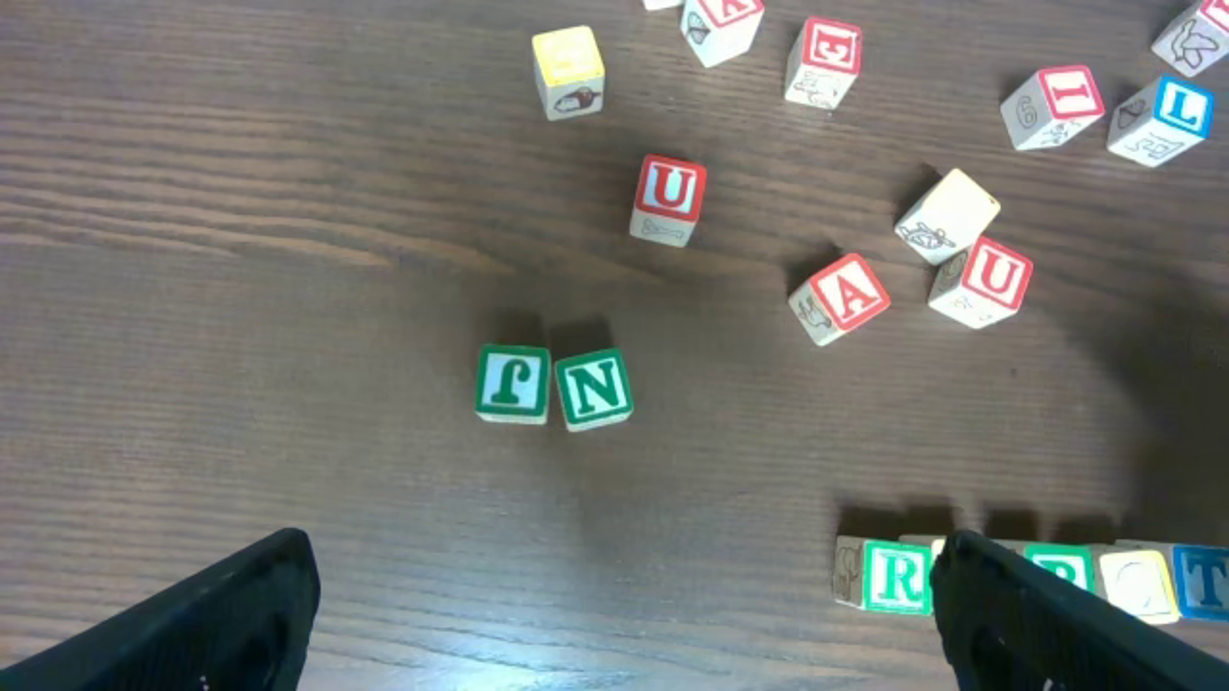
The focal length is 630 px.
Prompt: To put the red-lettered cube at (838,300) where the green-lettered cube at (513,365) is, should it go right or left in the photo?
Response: left

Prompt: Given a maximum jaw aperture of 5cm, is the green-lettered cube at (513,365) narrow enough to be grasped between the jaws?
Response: yes

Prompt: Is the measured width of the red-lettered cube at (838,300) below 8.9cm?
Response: yes

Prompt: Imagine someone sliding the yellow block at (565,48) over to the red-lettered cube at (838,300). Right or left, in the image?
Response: right

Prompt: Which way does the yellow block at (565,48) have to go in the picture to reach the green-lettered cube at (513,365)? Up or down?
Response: down

